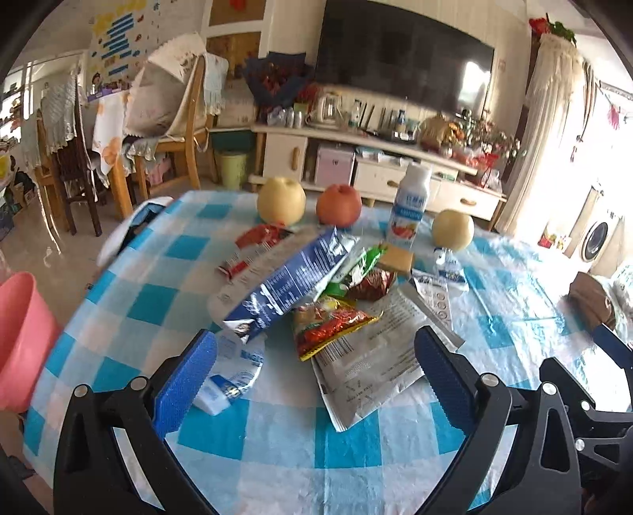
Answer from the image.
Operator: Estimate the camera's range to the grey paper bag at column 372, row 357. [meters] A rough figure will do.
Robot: 0.20 meters.
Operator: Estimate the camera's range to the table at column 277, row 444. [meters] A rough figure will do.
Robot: 0.15 meters.
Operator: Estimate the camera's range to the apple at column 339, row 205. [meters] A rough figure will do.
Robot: 0.38 meters.
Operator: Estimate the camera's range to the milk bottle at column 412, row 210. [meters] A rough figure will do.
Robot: 0.35 meters.
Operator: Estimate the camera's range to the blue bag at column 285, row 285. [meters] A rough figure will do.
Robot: 0.20 meters.
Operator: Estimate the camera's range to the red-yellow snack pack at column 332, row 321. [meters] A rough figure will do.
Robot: 0.19 meters.
